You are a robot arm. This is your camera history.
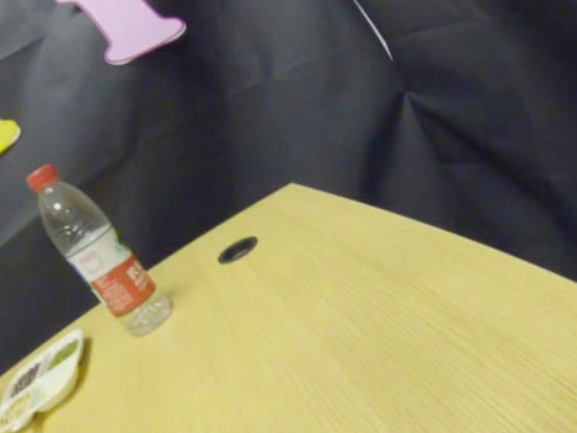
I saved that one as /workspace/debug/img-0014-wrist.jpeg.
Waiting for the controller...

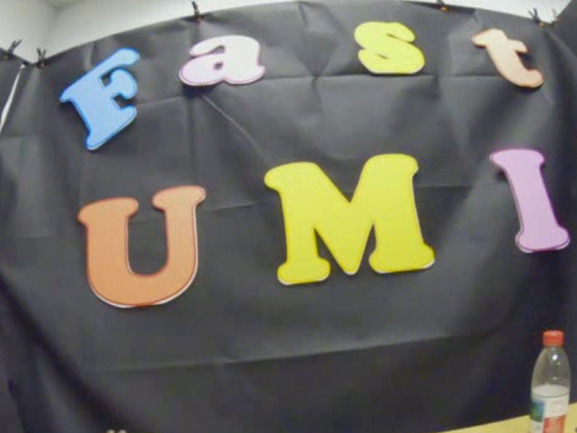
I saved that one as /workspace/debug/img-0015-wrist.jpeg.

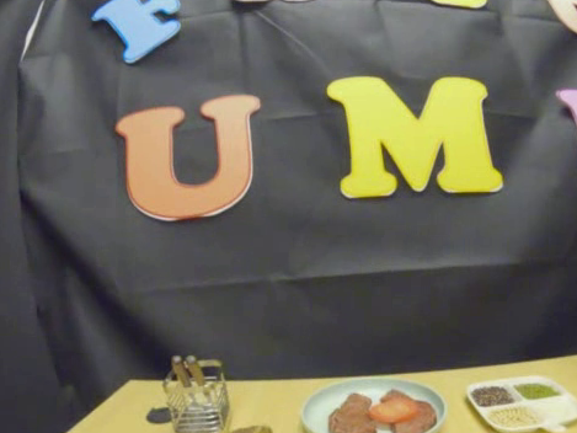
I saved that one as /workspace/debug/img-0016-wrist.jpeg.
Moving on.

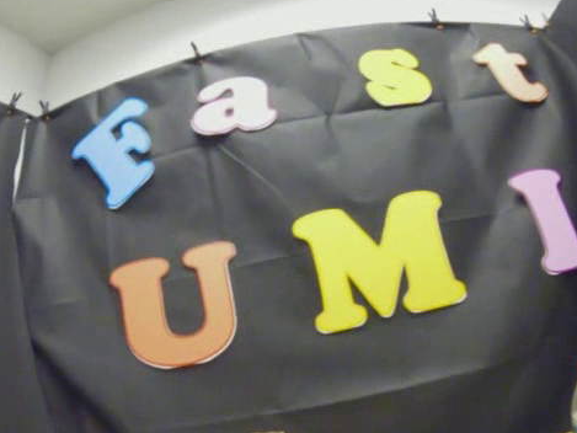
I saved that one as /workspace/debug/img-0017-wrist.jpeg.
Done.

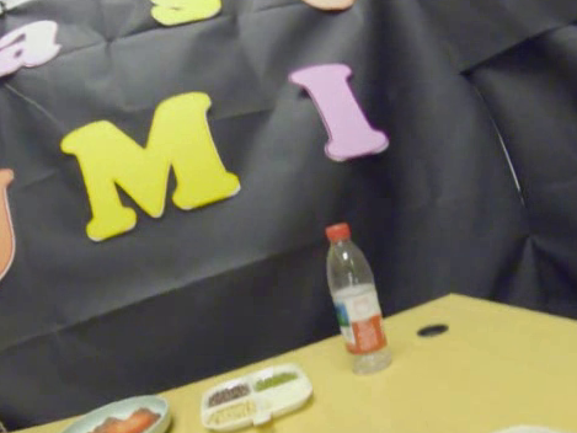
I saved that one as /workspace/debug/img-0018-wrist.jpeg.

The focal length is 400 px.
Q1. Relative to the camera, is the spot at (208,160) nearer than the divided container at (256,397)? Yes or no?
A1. no

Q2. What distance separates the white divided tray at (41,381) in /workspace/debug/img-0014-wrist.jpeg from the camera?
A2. roughly 37.6 cm

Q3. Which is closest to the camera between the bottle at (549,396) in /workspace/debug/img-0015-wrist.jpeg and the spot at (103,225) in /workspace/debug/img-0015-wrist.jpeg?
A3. the bottle at (549,396) in /workspace/debug/img-0015-wrist.jpeg

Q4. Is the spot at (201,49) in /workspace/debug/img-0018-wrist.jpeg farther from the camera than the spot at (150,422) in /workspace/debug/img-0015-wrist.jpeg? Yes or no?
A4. yes

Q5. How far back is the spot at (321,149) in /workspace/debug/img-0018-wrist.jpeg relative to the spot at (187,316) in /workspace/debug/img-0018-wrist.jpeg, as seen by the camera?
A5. roughly 13.7 cm

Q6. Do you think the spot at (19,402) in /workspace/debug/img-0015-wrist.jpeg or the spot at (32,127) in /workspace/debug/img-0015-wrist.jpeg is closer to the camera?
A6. the spot at (19,402) in /workspace/debug/img-0015-wrist.jpeg

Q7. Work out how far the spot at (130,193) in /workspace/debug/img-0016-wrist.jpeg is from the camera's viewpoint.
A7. roughly 80.5 cm

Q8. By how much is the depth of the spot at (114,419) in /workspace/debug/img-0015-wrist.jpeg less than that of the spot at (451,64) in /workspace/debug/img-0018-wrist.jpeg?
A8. 27.3 cm

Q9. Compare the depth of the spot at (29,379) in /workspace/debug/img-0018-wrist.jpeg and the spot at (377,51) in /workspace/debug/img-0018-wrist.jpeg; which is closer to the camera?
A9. the spot at (29,379) in /workspace/debug/img-0018-wrist.jpeg

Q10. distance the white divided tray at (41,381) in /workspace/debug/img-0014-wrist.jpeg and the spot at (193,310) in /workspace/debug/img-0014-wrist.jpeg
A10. roughly 23.2 cm

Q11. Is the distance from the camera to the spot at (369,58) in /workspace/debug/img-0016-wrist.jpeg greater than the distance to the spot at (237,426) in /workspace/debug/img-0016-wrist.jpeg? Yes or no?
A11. yes

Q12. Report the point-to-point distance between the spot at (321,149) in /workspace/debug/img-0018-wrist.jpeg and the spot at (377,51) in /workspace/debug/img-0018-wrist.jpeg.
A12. roughly 39.8 cm

